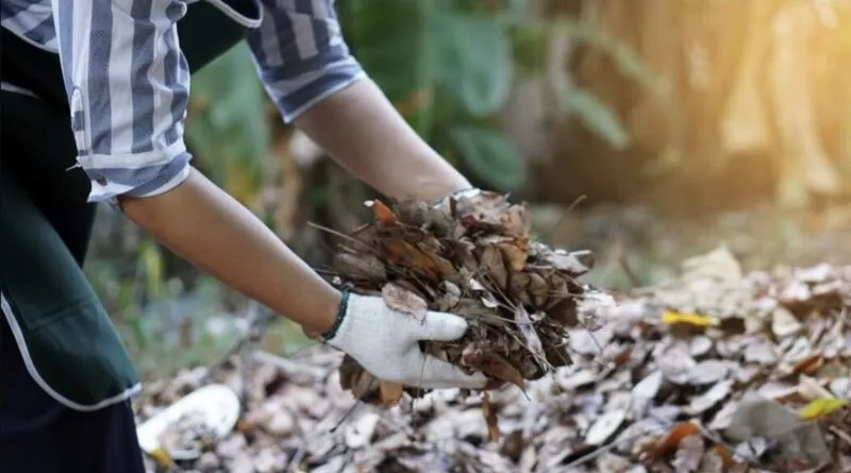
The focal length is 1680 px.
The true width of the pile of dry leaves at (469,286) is 1 ft.
